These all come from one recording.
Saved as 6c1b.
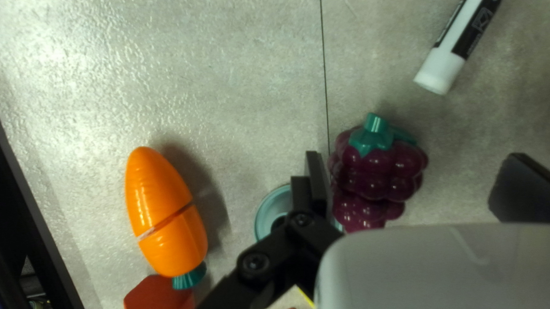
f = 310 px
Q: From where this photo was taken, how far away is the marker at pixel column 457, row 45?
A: Close to 6.1 inches.
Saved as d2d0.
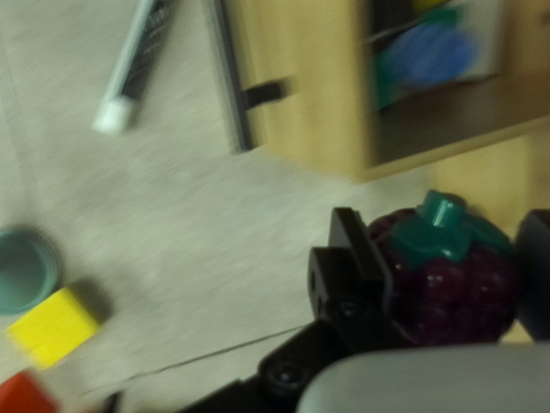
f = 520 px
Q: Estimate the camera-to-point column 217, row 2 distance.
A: 9.9 inches, roughly.
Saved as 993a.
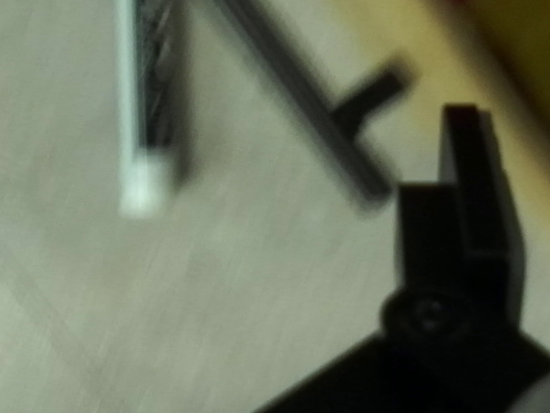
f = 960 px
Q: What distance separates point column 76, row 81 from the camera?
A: The depth is 12.9 inches.
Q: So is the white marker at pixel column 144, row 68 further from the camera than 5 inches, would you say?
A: yes
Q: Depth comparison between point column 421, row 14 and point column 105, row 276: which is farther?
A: That's point column 105, row 276.
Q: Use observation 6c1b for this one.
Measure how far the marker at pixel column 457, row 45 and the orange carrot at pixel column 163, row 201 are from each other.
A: Approximately 6.5 inches.
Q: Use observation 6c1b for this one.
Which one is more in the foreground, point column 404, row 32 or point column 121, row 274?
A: It's point column 404, row 32.
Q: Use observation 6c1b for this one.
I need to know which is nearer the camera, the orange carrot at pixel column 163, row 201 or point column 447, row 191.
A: The orange carrot at pixel column 163, row 201 is in front.
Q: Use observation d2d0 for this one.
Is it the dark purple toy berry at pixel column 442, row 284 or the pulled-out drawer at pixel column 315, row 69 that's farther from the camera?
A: The farther one is the pulled-out drawer.
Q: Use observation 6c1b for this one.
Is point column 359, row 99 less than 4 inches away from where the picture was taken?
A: no
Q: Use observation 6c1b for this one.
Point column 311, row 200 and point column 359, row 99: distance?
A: Around 3.2 inches, point to point.
